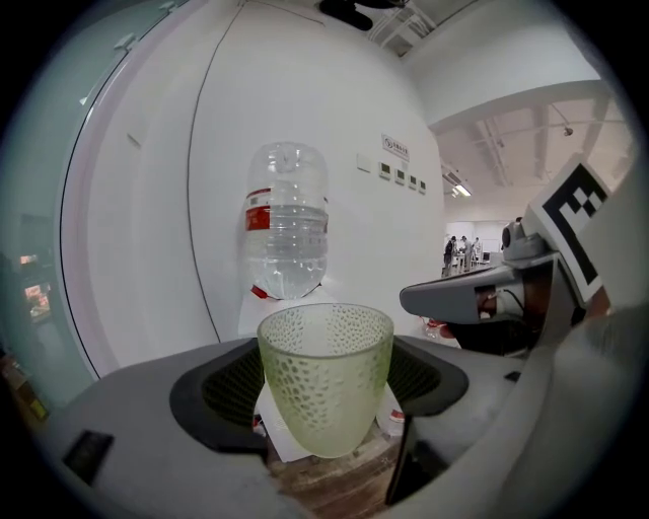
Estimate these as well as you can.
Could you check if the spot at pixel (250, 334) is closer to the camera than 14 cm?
No.
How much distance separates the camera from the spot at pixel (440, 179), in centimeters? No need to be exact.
113
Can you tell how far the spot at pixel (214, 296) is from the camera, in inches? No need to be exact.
19
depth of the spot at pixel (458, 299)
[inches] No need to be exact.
3
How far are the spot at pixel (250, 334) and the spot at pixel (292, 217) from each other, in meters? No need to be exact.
0.29
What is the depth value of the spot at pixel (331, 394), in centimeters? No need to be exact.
6
